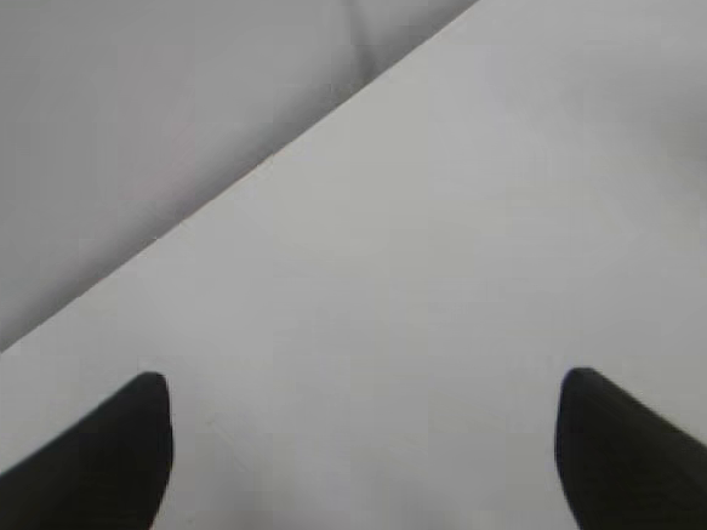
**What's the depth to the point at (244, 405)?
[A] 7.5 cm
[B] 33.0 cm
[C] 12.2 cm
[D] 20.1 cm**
[B]

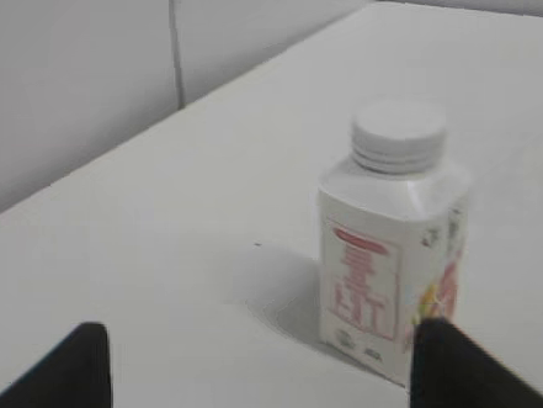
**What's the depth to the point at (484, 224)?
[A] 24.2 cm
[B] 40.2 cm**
[B]

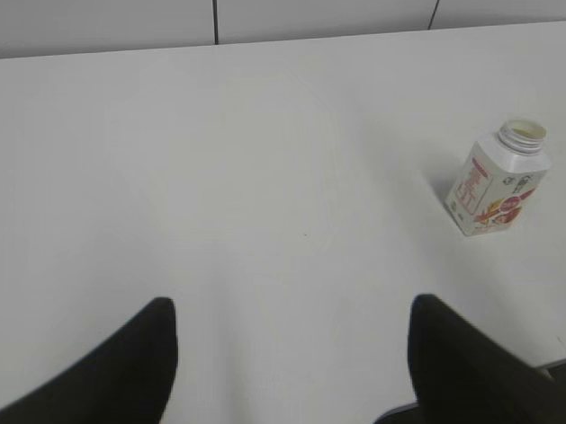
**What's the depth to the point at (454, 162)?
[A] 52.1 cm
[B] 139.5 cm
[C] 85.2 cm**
[A]

